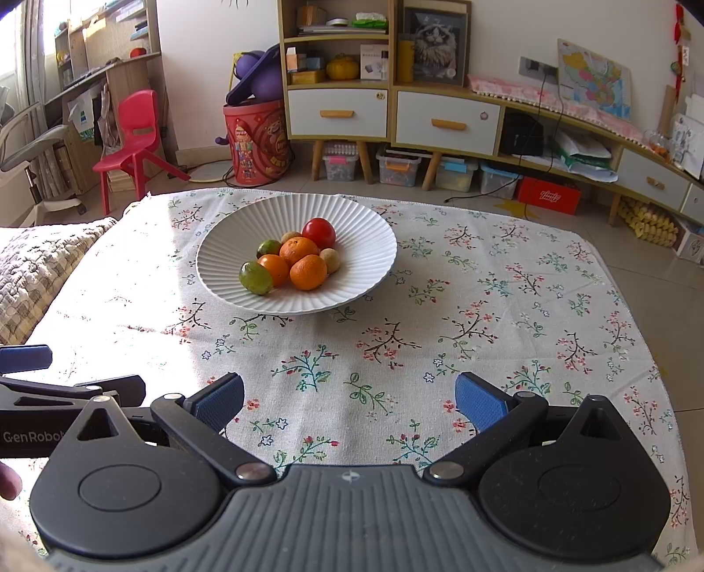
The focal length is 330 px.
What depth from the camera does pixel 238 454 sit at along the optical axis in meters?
0.061

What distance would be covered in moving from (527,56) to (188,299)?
4.768 feet

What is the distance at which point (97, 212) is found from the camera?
1260 mm

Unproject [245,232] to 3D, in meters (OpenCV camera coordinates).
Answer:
(-0.124, -0.081, 0.374)

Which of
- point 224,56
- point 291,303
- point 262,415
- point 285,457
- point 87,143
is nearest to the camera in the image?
point 285,457

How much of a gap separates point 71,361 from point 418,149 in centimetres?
123.2

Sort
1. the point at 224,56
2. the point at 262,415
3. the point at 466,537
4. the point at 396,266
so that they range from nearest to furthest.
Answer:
the point at 466,537 → the point at 262,415 → the point at 396,266 → the point at 224,56

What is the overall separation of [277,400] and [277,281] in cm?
12.2

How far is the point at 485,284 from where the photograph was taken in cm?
35.3

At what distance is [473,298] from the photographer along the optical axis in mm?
336

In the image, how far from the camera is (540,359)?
0.900 ft

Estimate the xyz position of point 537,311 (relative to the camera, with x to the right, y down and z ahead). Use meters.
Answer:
(0.208, 0.014, 0.320)

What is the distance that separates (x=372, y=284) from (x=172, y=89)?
173.2 centimetres

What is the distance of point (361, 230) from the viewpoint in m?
0.374

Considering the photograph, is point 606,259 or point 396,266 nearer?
point 396,266

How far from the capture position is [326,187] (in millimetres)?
1241

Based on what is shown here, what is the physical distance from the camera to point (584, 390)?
0.800ft

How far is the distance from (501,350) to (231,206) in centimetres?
41.6

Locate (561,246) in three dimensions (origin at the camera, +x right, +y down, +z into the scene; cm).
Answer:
(32.3, -8.1, 41.8)

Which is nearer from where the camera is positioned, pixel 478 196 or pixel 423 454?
pixel 423 454

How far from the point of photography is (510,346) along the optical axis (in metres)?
0.288

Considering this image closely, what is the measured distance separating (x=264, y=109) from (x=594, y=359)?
4.171 feet

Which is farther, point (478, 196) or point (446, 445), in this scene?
point (478, 196)
